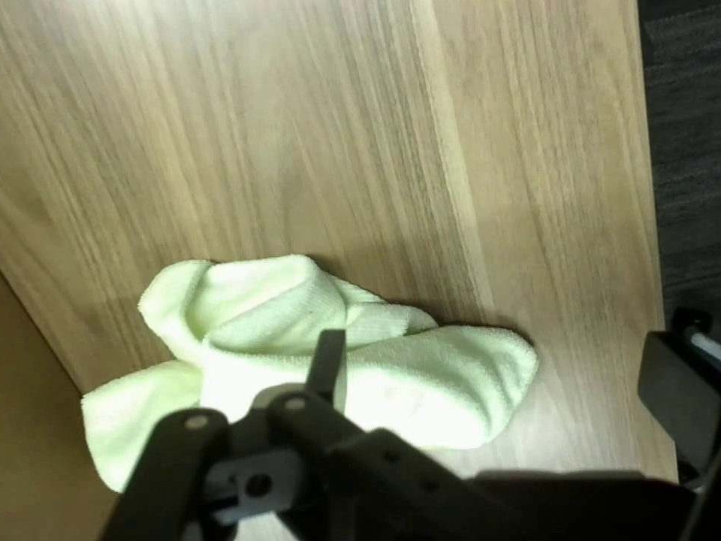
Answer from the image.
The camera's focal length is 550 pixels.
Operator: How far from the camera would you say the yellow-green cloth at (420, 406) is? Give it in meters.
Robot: 0.317
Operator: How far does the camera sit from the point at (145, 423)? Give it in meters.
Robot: 0.339
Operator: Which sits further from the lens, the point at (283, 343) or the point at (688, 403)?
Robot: point at (283, 343)
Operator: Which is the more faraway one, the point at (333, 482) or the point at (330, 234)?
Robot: point at (330, 234)
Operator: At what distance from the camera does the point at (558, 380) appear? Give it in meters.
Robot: 0.372
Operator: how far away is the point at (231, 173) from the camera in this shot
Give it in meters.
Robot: 0.336
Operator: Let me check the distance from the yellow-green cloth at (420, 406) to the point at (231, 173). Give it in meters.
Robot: 0.178
